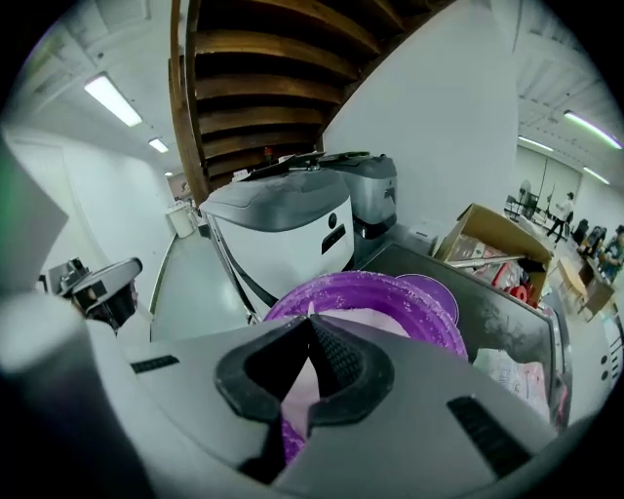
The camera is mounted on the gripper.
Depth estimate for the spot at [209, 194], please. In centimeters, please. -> 116.9 cm or so.
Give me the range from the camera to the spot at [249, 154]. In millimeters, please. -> The depth is 1378 mm.
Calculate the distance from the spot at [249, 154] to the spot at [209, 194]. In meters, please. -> It's about 0.615 m.
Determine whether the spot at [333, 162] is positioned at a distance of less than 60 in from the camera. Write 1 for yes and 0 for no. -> 1
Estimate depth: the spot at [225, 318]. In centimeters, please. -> It's roughly 117.5 cm from the lens.
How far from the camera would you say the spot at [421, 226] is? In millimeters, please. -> 836 mm.
